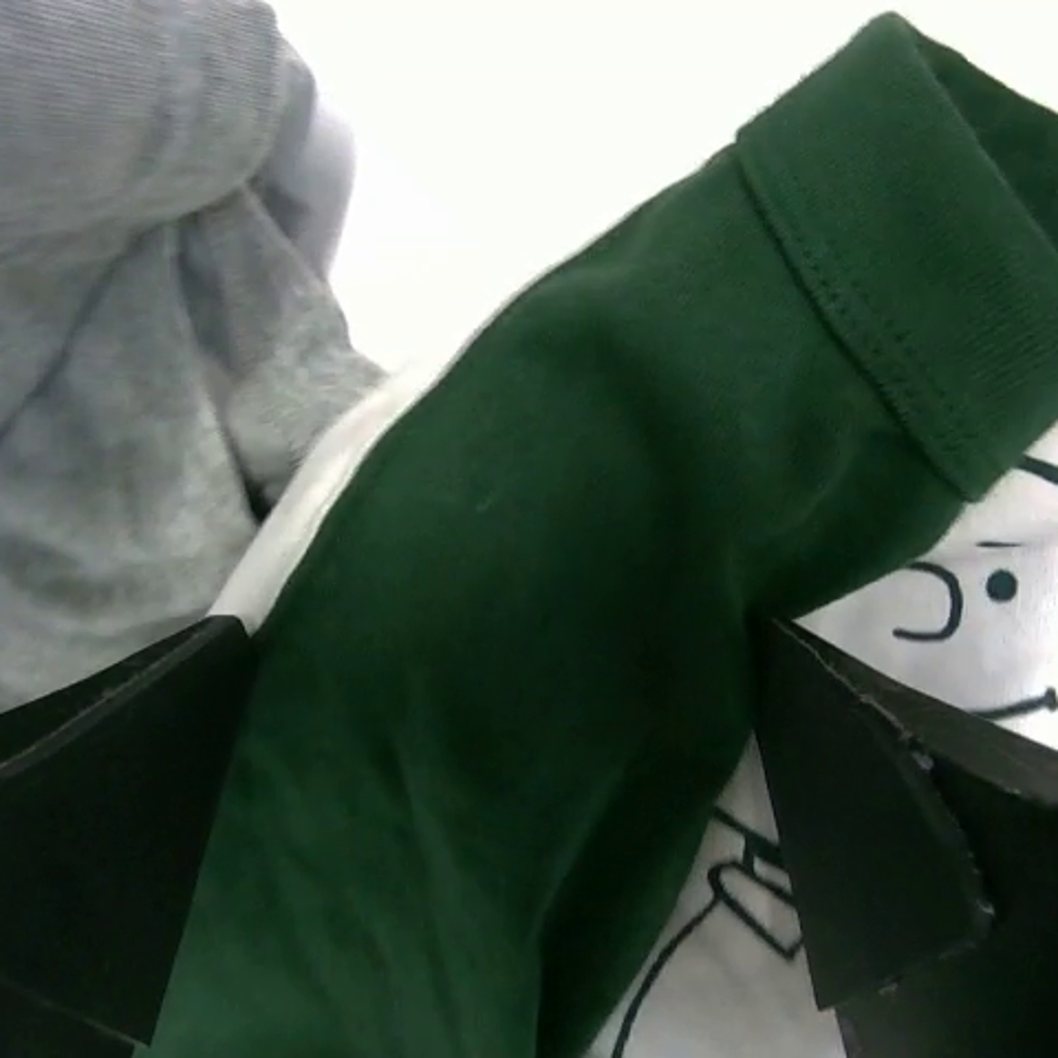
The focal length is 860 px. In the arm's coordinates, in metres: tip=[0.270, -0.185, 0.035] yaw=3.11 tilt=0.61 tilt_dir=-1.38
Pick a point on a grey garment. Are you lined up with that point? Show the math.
Grey garment: pixel (84, 351)
Spot straight below the gripper: (490, 635)
Error right in the picture: about -0.071 m
Error up in the picture: about 0.049 m
Picture right, in the arm's axes = (cos(yaw), sin(yaw)) = (cos(3.11), sin(3.11)) = (-1.000, 0.032)
Picture up, in the arm's axes = (-sin(yaw), cos(yaw)) = (-0.032, -1.000)
Move = error right * picture right + error up * picture up = -0.071 * (-1.000, 0.032) + 0.049 * (-0.032, -1.000) = (0.069, -0.051) m
Target = tip + move = (0.270, -0.185) + (0.069, -0.051) = (0.339, -0.236) m
Distance to move = sqrt(0.069^2 + (-0.051)^2) = 0.086 m
Lined up (within 0.02 m)? 0.086 >= 0.02, so no
